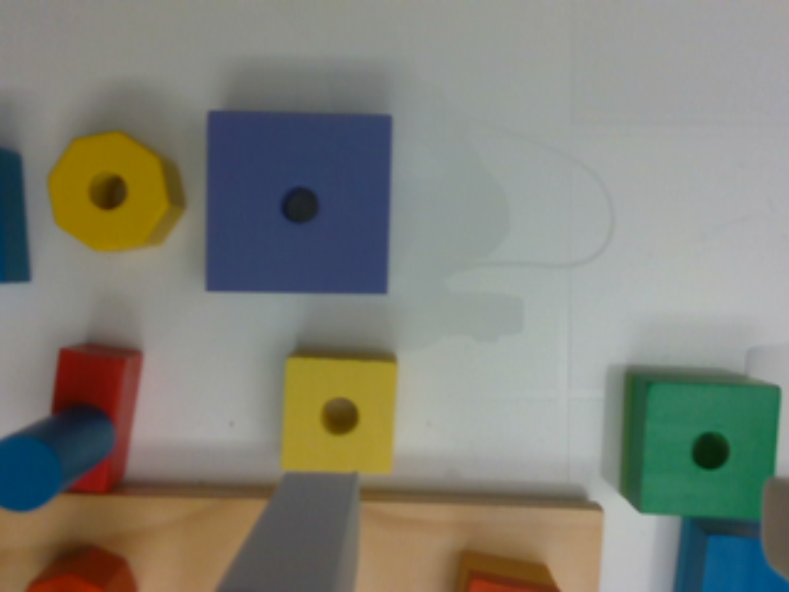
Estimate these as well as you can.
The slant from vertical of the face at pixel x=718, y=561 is 87°.
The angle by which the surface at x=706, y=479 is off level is 1°.
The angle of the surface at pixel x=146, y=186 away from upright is 88°.
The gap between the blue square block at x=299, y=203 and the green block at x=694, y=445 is 0.12 metres.
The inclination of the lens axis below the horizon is 87°.
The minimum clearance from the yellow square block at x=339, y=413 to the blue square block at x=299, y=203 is 0.03 metres.
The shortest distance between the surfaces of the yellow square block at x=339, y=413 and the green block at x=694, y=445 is 0.11 metres.
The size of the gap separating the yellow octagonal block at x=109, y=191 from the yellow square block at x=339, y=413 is 0.08 metres.
